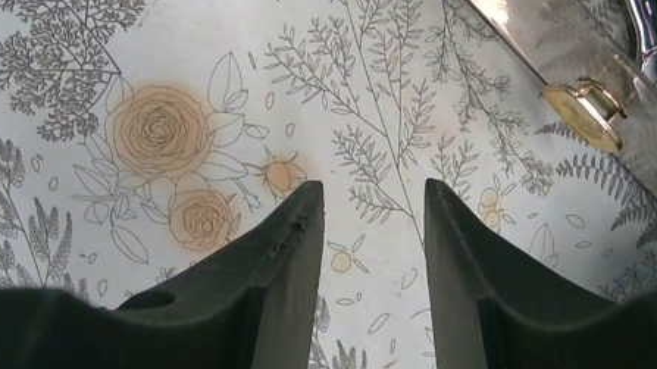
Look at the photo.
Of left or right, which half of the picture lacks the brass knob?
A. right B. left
B.

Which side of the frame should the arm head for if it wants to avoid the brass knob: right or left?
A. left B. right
A.

